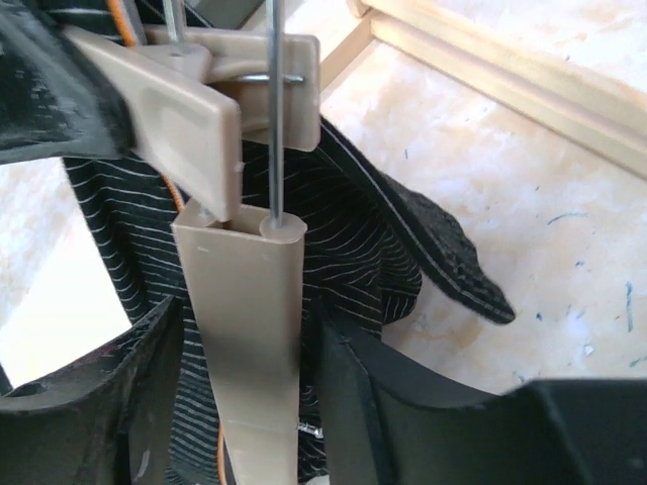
<question>In a copy of this image mirrored top-to-bottom, is the beige clip seen at (242, 260) to the right or left of the underwear seen at (396, 224)?</question>
<answer>left</answer>
<question>If a vertical crop line were drawn between the underwear seen at (396, 224) and the beige clip seen at (242, 260), which side, left or right, should you keep to retain the beige clip seen at (242, 260)?</question>
<answer>left</answer>
